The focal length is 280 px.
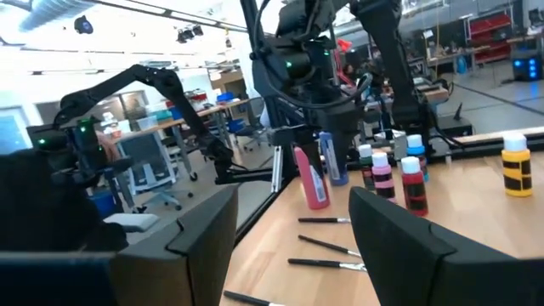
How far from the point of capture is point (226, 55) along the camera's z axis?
17.124 ft

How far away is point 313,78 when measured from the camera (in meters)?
0.397

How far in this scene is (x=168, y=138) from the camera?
12.706 ft

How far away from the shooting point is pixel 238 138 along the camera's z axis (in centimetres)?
566.1

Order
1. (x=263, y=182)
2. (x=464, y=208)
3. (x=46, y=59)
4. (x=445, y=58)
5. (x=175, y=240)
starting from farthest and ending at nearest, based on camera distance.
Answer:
(x=445, y=58), (x=46, y=59), (x=263, y=182), (x=464, y=208), (x=175, y=240)

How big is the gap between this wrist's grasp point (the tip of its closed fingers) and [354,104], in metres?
0.314

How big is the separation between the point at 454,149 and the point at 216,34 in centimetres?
515.9

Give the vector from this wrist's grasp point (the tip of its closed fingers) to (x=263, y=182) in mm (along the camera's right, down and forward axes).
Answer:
(-37, 86, 818)

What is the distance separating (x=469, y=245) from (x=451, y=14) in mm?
5897

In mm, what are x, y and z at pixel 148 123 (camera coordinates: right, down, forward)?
(-1585, -354, 3557)

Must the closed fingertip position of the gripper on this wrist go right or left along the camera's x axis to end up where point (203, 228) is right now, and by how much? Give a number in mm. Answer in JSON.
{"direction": "left", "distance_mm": 27}

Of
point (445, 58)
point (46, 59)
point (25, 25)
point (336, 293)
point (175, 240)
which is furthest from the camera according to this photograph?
point (445, 58)

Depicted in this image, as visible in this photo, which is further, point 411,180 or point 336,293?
point 411,180

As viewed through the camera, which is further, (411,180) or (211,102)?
(211,102)

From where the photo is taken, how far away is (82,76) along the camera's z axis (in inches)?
170.71

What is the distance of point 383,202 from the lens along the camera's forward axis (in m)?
0.088

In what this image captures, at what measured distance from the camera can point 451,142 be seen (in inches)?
26.80

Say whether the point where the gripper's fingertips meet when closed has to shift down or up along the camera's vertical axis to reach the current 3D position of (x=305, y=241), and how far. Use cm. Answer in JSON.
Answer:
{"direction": "down", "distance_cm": 13.9}

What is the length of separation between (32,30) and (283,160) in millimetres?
4858

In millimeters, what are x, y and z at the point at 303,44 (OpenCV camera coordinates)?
(44, -144, 372)

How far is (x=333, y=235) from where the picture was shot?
0.475 meters

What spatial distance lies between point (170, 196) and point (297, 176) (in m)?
3.008

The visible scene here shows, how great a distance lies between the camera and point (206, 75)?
516.7cm

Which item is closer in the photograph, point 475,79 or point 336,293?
point 336,293

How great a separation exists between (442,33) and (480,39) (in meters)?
0.671

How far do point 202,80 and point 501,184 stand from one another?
5.143 meters

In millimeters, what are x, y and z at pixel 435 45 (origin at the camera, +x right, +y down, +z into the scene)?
(2830, -1813, 4701)
